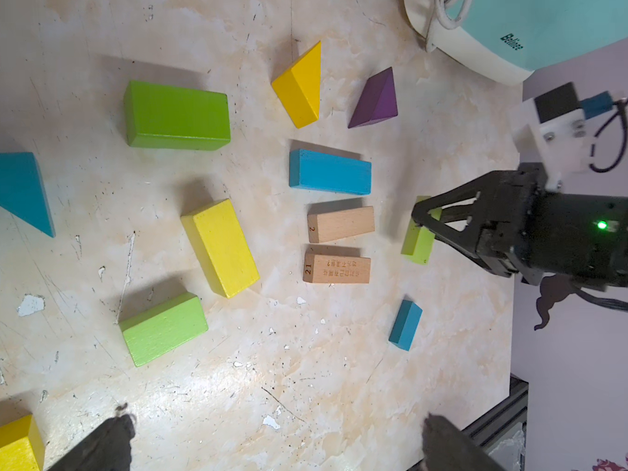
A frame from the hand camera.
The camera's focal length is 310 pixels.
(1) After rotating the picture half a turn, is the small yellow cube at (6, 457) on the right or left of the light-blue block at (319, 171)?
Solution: Right.
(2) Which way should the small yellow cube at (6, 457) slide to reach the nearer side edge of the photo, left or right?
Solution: Left.
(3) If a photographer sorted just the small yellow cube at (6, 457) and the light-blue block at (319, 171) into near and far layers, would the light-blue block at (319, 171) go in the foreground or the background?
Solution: The background.
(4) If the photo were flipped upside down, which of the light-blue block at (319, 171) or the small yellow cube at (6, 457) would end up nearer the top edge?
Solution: The small yellow cube.
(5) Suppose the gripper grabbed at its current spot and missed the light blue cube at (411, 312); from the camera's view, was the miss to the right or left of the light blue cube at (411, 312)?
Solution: Left.
